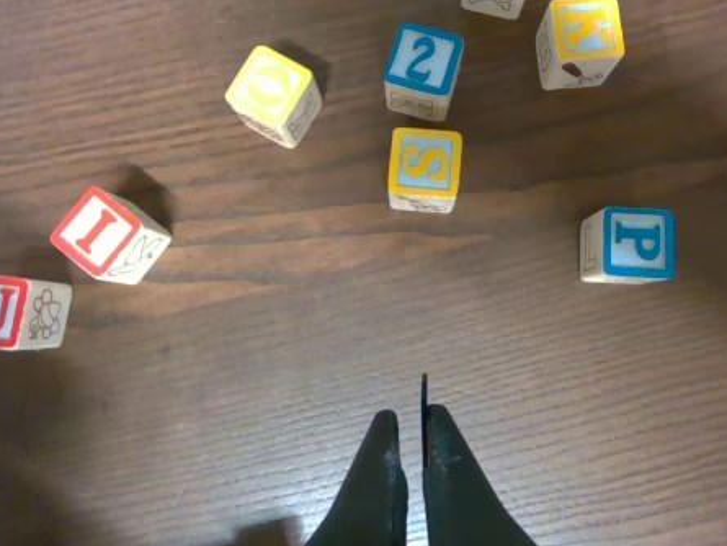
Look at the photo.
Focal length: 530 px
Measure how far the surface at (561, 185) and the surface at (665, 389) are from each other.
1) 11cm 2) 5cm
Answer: 1
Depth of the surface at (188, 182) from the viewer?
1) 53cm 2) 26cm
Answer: 2
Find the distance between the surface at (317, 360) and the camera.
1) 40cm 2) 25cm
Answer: 2
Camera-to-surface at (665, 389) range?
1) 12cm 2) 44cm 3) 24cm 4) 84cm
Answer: 3
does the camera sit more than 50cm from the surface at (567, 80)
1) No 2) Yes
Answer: 1
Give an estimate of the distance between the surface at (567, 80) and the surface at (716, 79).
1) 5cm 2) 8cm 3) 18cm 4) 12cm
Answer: 2
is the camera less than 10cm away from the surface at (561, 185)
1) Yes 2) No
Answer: 2
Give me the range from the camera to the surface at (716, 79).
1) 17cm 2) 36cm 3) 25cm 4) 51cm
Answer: 3
